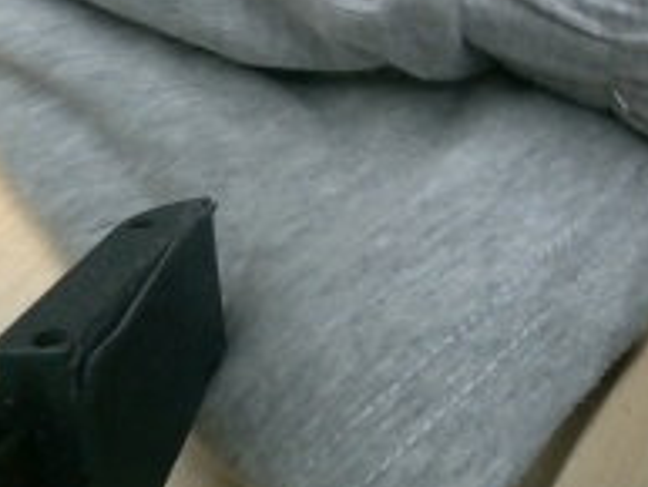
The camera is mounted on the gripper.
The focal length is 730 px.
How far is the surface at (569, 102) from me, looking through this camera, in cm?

12.5 centimeters

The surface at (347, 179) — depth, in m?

0.111 meters

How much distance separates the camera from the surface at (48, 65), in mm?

137 millimeters

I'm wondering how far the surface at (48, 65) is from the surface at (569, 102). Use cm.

9.5 centimeters

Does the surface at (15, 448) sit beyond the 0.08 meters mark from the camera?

nope

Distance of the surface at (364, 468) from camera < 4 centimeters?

nope

